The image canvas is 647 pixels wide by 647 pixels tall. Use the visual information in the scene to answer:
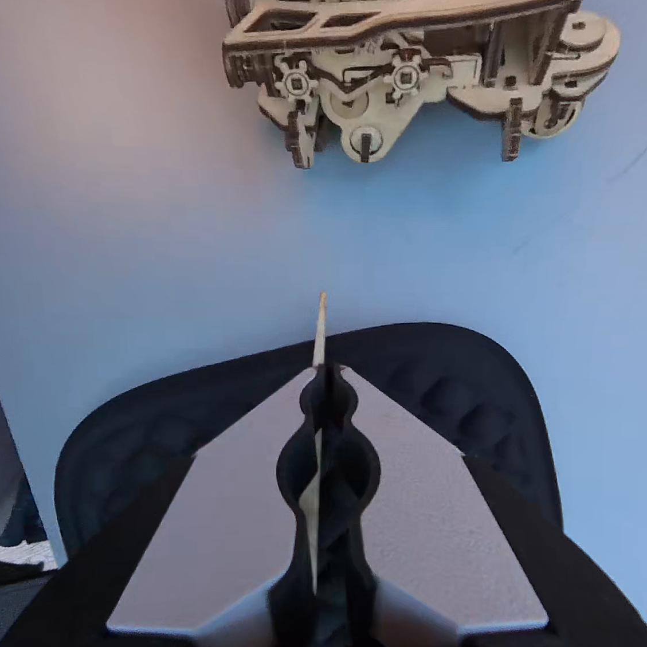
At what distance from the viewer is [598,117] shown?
180 mm

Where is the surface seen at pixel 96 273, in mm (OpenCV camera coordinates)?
(-86, -15, 184)

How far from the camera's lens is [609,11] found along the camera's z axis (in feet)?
0.60

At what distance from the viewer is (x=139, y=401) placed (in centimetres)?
16.2

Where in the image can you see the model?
[410, 37]

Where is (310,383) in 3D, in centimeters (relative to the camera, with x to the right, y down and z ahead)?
(-0.3, 1.7, 12.1)

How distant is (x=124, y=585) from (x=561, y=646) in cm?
6.3

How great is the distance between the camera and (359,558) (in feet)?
0.22

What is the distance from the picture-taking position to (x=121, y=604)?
61mm

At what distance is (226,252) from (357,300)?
0.05 m

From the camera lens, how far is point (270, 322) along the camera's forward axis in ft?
0.59

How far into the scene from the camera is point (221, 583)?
2.52 inches

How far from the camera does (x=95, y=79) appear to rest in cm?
18.9
